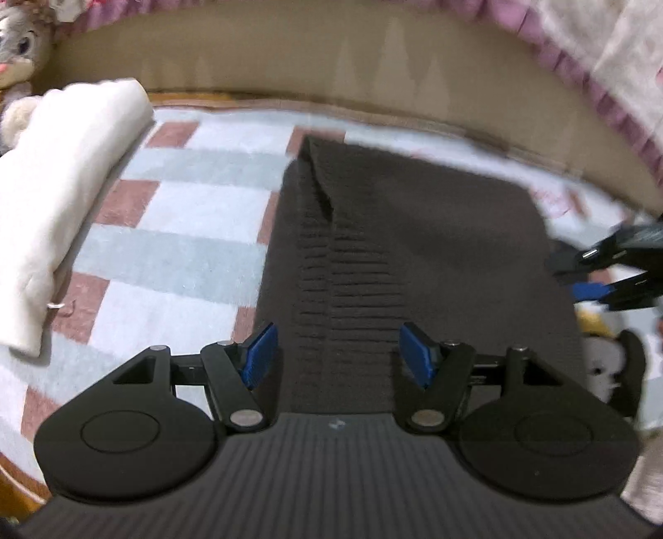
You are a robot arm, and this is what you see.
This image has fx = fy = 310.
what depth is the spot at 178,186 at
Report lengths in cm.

28.9

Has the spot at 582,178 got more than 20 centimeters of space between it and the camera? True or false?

True

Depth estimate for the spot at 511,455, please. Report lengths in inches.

1.8

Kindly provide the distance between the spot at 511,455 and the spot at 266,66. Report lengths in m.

0.534

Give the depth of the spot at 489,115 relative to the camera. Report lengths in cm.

42.5

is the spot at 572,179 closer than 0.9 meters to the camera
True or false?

True

